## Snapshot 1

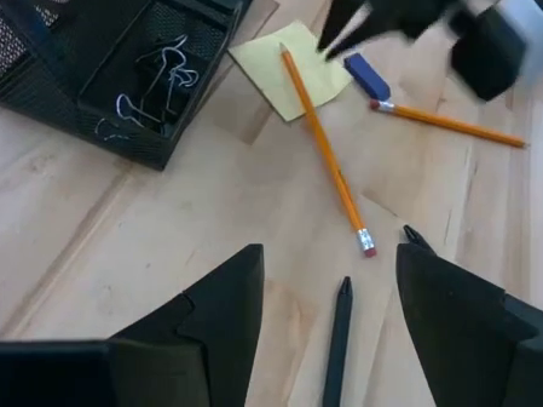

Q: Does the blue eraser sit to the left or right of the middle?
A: right
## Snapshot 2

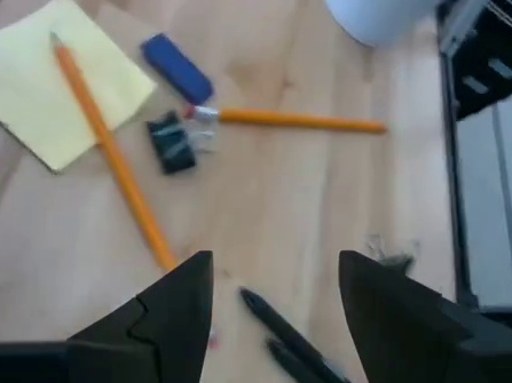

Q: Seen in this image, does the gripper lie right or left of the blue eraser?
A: right
